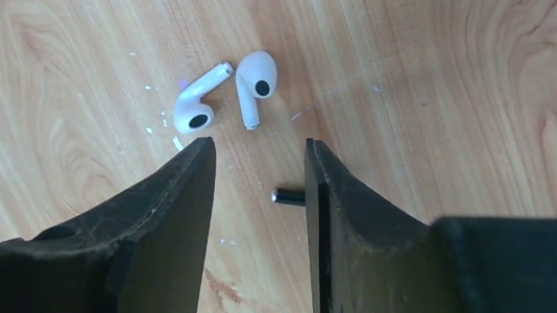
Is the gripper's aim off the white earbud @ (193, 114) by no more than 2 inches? yes
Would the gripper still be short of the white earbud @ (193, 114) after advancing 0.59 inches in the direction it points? yes
